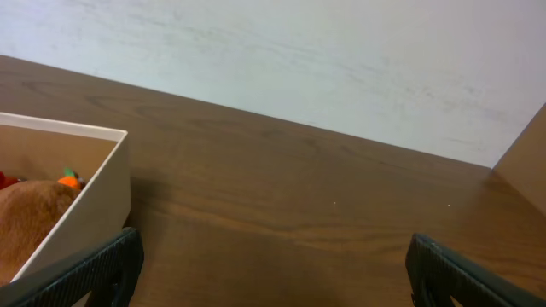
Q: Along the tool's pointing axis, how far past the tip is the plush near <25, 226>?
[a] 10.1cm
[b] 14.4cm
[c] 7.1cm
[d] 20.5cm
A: [c]
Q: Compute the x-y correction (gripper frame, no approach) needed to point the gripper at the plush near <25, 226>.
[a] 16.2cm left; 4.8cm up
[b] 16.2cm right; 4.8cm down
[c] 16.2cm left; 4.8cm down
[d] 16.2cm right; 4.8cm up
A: [c]
